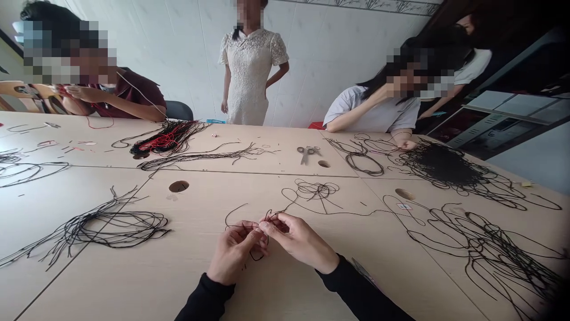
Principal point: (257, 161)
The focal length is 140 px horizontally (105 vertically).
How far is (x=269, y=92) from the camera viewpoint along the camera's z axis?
5.682ft

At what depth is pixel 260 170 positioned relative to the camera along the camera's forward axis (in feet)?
1.654

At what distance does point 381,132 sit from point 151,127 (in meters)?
1.356

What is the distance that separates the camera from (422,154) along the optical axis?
0.681 metres

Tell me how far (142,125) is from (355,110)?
1128 millimetres

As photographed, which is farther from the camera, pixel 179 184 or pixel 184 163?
pixel 184 163

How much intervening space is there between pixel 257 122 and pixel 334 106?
68.0 centimetres

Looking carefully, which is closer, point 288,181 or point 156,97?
point 288,181

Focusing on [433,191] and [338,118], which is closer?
[433,191]

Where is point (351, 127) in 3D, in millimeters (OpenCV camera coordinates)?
(574, -275, 862)

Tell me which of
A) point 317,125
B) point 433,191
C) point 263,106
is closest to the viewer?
point 433,191

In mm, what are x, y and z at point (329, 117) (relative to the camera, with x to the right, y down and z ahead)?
(405, -331, 805)

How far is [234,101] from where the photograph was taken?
1108 mm

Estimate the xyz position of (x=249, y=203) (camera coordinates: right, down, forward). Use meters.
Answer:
(-0.025, 0.150, 0.380)

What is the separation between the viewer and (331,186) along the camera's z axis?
460 millimetres

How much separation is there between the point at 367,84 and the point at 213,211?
41.89 inches

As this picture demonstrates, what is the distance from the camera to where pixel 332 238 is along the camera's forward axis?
315 millimetres

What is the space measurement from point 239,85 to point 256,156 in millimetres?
817

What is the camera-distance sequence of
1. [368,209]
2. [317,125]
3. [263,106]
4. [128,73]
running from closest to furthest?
[368,209] < [128,73] < [263,106] < [317,125]

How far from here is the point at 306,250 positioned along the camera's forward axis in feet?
0.698

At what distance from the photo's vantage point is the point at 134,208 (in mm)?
353

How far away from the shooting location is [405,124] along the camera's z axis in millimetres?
808

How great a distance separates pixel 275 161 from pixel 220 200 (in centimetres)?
28.1
